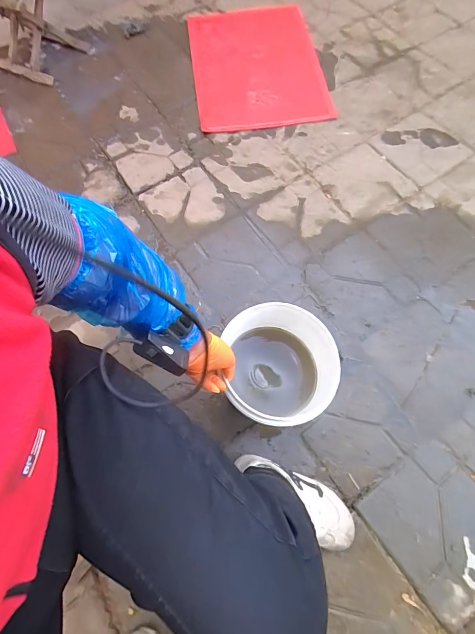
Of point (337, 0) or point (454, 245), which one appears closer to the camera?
point (454, 245)

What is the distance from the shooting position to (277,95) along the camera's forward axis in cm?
104.6

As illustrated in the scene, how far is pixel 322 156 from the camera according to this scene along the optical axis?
1.01m

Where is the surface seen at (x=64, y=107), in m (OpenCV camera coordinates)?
(-0.601, -0.728, 1.092)

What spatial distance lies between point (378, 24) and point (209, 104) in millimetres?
741

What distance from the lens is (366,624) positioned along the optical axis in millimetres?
669

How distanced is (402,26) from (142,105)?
0.96m

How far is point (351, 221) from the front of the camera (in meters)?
0.95

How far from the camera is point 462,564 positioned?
0.69 metres

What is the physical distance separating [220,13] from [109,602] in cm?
170.9

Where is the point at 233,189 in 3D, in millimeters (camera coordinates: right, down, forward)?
(-16, -377, 975)

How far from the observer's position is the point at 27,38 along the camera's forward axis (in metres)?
1.10

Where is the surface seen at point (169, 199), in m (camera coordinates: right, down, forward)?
(-0.200, -0.347, 0.963)

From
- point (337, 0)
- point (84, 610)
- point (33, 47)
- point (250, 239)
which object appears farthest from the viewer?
point (337, 0)

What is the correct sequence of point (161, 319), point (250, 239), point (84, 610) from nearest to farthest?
point (161, 319) → point (84, 610) → point (250, 239)

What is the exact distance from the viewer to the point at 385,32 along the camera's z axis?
3.934ft

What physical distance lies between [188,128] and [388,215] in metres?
0.66

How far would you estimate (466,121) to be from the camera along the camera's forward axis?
1056mm

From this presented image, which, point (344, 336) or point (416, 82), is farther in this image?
point (416, 82)

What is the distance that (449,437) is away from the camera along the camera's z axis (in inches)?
30.49

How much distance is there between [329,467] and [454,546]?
24.5 centimetres

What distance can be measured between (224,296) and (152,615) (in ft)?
2.11

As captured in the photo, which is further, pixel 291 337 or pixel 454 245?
pixel 454 245
